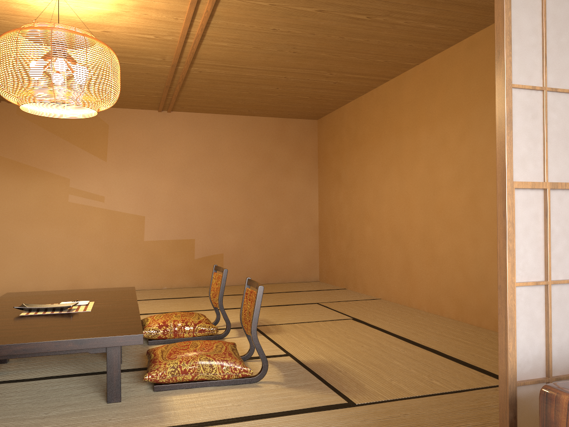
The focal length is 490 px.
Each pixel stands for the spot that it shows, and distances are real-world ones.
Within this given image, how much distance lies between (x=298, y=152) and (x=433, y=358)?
4808mm

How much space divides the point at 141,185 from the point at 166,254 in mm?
1012

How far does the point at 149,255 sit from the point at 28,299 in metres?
3.27

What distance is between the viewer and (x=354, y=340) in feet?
12.3

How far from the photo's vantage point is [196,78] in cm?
542

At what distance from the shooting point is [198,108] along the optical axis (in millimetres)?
6786

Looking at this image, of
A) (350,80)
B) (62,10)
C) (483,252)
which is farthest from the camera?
(350,80)

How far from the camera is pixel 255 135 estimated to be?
24.1 feet

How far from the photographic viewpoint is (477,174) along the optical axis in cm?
420

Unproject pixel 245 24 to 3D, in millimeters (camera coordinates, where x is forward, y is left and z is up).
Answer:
(3962, 315, 1601)

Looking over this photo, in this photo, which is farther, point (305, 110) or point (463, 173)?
point (305, 110)

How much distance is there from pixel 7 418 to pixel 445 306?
12.0ft

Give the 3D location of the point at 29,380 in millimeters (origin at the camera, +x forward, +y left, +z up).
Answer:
(2865, 1482, -911)

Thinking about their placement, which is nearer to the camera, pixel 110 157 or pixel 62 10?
pixel 62 10

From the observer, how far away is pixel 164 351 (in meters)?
2.88

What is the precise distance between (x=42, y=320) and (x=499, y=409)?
2415 millimetres

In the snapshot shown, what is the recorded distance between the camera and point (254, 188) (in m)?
7.33

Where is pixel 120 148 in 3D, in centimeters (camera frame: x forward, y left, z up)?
(675, 225, 103)

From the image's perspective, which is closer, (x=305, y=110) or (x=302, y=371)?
(x=302, y=371)

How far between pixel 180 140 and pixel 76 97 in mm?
3830

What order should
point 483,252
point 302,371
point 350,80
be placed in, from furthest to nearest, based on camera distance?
point 350,80, point 483,252, point 302,371

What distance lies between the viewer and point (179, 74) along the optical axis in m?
5.25

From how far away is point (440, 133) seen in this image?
4676mm
